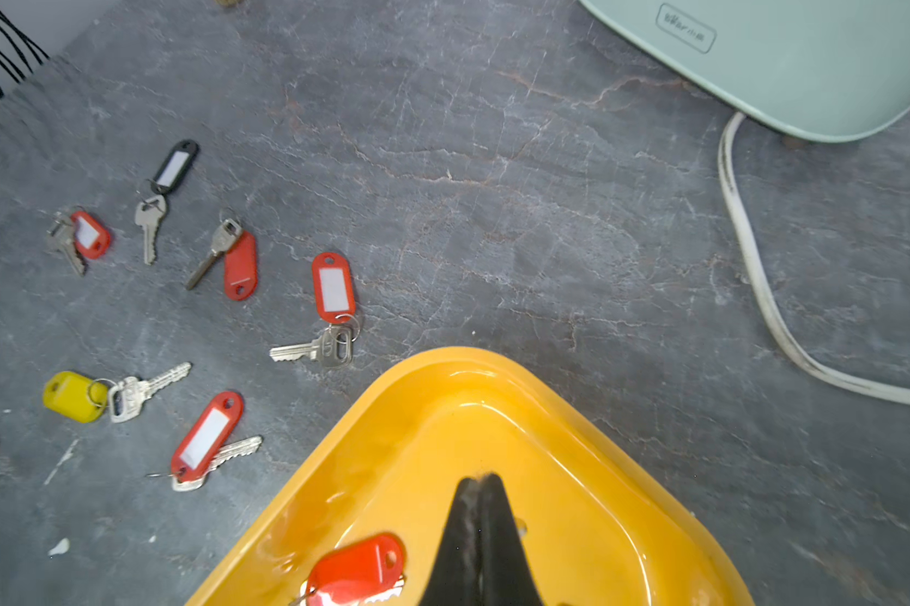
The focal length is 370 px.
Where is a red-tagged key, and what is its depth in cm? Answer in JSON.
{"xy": [356, 570], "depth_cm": 18.0}
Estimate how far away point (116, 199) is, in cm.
28.7
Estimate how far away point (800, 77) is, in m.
0.201
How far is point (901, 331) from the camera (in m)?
0.195
